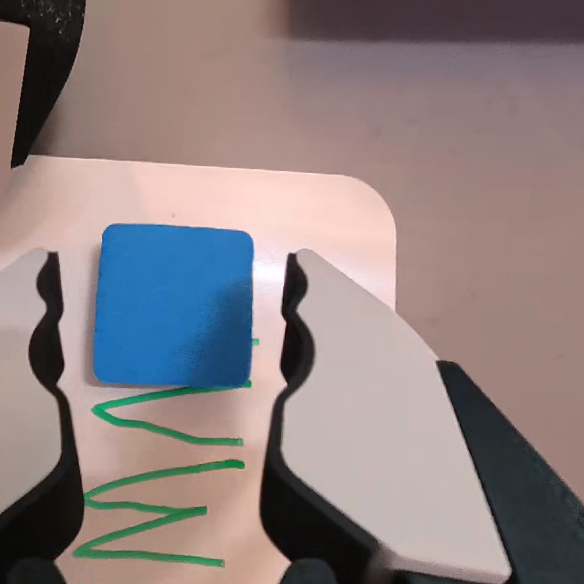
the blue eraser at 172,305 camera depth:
0.16 meters
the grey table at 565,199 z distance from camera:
0.23 meters
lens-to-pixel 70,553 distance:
0.17 meters
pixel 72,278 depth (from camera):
0.17 meters
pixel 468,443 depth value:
0.08 meters
